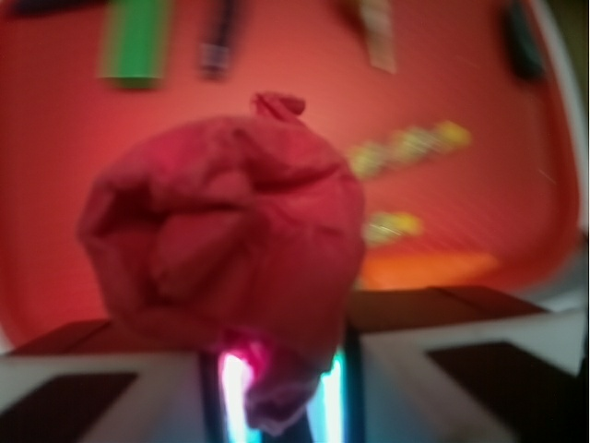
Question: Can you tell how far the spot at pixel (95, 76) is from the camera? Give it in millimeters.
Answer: 171 millimeters

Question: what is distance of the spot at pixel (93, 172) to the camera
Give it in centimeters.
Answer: 17.2 centimeters

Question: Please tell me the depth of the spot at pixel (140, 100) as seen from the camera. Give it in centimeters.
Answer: 17.3 centimeters

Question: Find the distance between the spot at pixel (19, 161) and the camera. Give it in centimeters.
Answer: 16.9 centimeters

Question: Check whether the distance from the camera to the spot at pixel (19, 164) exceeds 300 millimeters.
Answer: no

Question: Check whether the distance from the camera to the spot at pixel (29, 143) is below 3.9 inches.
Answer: no

